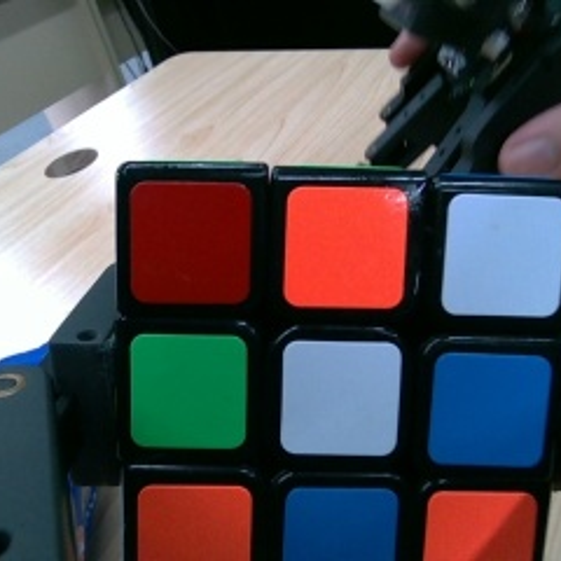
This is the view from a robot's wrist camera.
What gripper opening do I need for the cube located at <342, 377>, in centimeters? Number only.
1.6
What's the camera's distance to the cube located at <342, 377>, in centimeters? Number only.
7.0
